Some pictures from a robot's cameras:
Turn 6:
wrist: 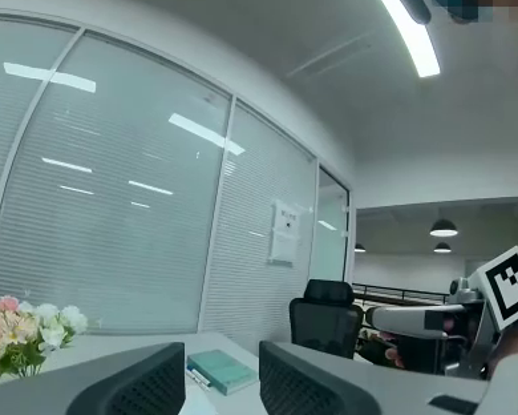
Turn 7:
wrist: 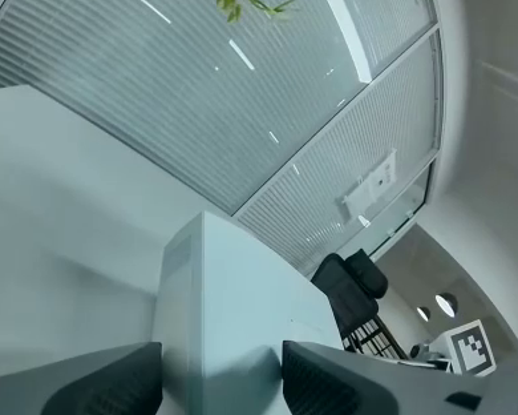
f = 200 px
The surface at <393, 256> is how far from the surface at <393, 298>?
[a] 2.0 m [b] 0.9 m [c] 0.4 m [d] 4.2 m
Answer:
a
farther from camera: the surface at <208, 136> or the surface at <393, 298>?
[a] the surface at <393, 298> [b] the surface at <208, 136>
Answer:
a
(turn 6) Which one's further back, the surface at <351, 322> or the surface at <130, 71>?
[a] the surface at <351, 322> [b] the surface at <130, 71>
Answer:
a
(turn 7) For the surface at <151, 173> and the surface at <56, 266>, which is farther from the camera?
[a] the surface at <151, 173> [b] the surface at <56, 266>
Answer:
a
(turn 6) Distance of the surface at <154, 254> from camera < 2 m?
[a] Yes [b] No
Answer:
a
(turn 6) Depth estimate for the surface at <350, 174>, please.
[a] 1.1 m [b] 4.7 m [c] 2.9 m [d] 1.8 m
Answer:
c
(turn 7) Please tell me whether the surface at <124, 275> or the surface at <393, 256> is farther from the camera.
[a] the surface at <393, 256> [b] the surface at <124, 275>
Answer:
a
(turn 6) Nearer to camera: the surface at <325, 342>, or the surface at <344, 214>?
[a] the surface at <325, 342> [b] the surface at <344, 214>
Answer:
a
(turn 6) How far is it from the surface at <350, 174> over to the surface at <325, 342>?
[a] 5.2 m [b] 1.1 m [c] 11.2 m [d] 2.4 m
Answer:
d
